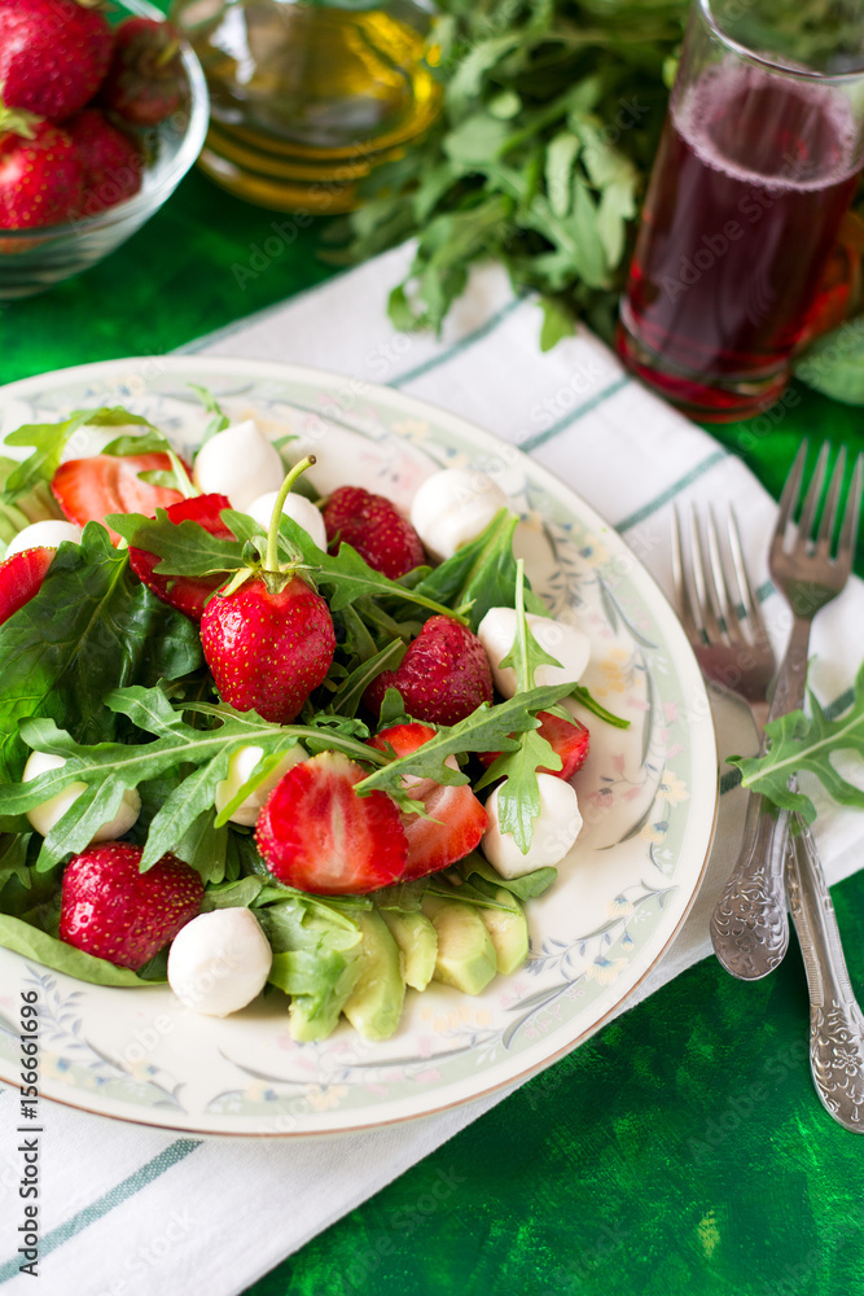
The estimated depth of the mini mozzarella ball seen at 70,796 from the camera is 45 cm.
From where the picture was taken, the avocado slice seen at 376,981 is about 44 cm away.
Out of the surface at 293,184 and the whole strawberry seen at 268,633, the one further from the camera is the surface at 293,184.
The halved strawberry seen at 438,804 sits 46 cm from the camera.
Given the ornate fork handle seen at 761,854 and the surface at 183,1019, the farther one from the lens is the ornate fork handle seen at 761,854.
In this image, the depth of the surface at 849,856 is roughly 53 cm.
